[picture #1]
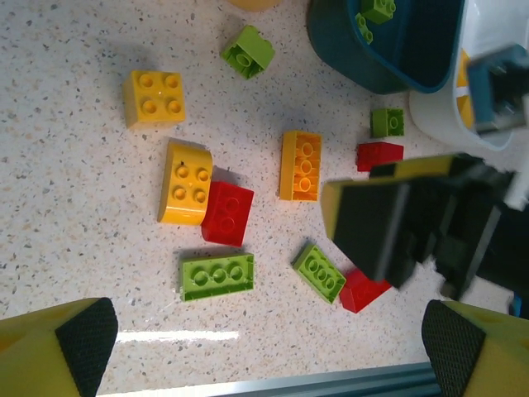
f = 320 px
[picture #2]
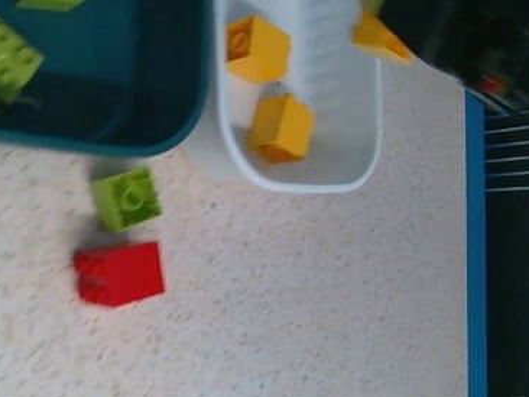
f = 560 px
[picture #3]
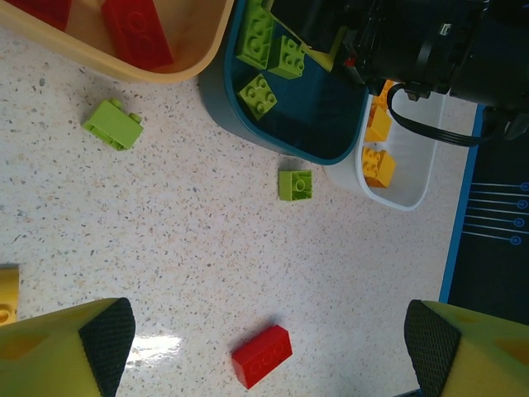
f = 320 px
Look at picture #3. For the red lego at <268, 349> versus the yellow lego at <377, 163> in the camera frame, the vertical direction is down.
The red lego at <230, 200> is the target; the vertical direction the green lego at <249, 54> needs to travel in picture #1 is down.
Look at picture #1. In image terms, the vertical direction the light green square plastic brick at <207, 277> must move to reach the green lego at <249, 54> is up.
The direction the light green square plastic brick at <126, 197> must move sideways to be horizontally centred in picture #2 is right.
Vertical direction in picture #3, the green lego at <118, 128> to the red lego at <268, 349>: down.
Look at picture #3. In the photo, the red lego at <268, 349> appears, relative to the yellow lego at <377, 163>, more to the left.
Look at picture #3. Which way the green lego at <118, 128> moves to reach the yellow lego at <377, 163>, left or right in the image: right.
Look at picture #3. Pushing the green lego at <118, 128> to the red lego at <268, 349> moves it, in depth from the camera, farther
